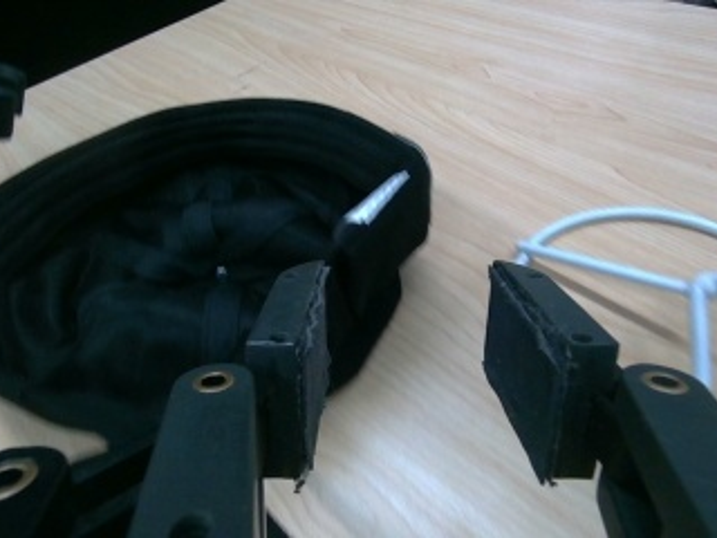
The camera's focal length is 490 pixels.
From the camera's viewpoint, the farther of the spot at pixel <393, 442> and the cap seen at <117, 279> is the cap seen at <117, 279>.
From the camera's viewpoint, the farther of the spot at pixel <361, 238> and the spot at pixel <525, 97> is the spot at pixel <525, 97>.
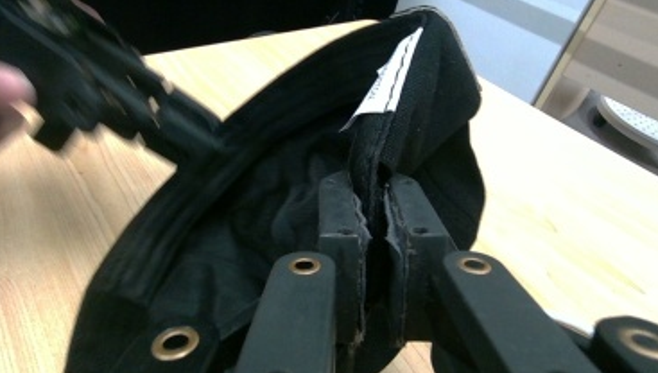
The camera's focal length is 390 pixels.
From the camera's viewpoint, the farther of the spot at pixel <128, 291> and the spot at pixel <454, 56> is the spot at pixel <128, 291>.
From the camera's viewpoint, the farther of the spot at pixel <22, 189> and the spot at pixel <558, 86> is the spot at pixel <558, 86>.
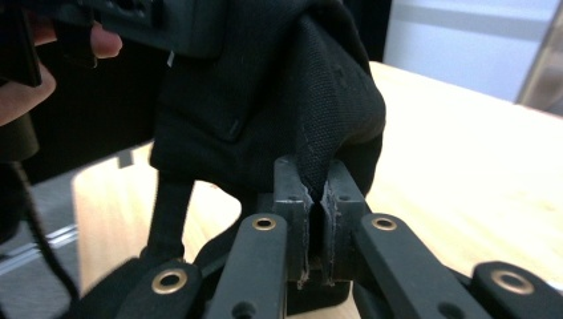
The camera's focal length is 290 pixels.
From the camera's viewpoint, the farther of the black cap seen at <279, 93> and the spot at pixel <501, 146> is the spot at pixel <501, 146>.
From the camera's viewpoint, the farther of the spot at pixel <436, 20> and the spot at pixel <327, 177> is the spot at pixel <436, 20>.
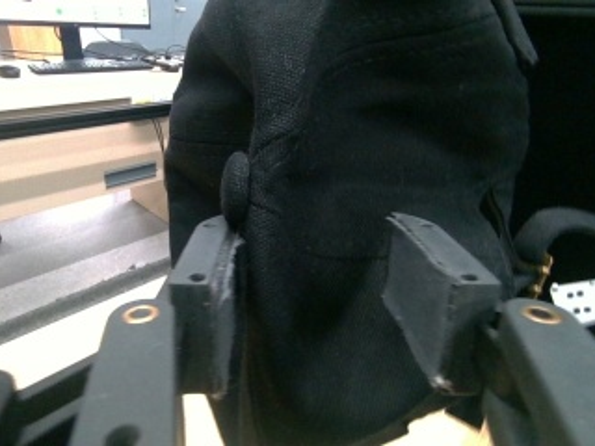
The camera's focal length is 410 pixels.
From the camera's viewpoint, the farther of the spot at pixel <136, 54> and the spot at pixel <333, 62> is the spot at pixel <136, 54>.
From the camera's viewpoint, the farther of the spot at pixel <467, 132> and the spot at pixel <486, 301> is the spot at pixel <467, 132>.
